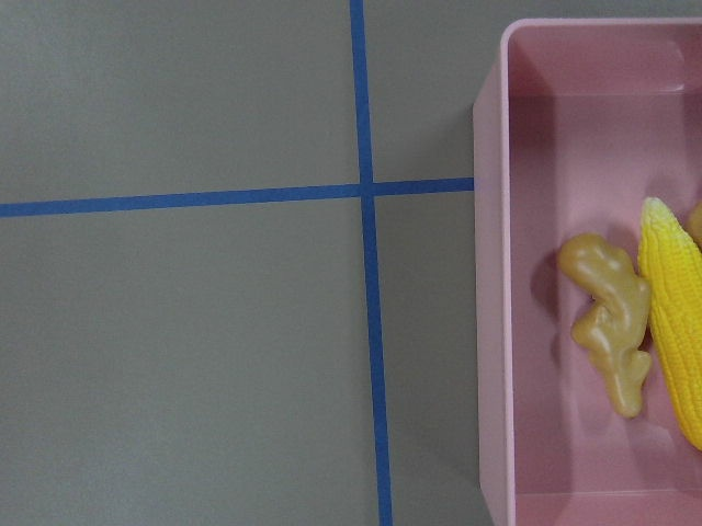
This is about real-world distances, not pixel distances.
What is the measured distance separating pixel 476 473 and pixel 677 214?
0.814 ft

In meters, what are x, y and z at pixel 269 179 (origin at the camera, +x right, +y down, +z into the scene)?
(-0.062, -0.065, 0.383)

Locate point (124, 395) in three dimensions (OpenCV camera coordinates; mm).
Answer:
(-172, 98, 385)

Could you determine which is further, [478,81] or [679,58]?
[478,81]

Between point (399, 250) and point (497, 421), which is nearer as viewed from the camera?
point (497, 421)

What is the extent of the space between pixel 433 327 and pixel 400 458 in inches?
4.06

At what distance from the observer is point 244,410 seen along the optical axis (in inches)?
15.20

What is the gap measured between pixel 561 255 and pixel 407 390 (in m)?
0.150

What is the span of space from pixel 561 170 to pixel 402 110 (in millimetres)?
127

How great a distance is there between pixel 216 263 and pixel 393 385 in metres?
0.162

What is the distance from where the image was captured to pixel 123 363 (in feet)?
1.263

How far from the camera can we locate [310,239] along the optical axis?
38.4cm

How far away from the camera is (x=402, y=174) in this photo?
383mm

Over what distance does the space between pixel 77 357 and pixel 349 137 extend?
10.39 inches

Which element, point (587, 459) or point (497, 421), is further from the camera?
point (587, 459)

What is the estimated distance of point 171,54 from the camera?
381mm

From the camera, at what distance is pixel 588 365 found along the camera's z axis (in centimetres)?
38.5

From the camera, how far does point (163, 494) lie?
387 millimetres

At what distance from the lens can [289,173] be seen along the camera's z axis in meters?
0.383

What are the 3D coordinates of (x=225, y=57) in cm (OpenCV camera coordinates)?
(-9.4, -15.6, 38.1)

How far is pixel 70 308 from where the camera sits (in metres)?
0.384
